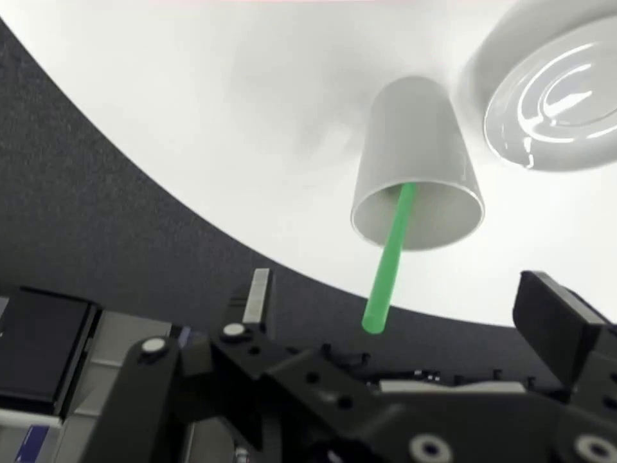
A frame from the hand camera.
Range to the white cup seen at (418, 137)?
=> roughly 0.9 ft
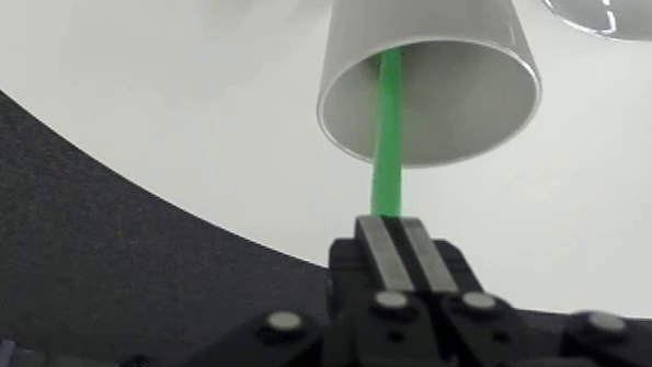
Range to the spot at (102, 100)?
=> roughly 1.6 ft
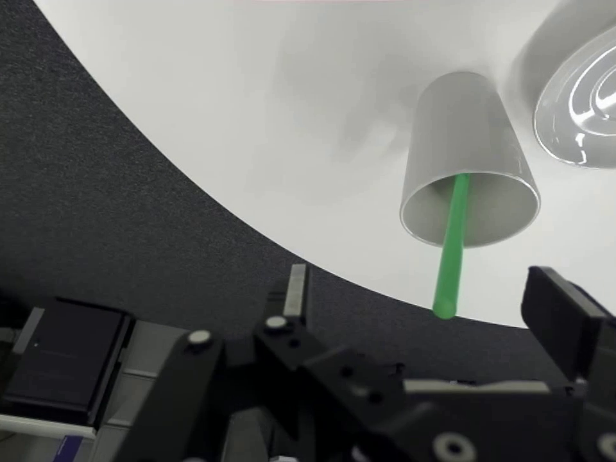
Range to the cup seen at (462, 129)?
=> roughly 0.9 ft
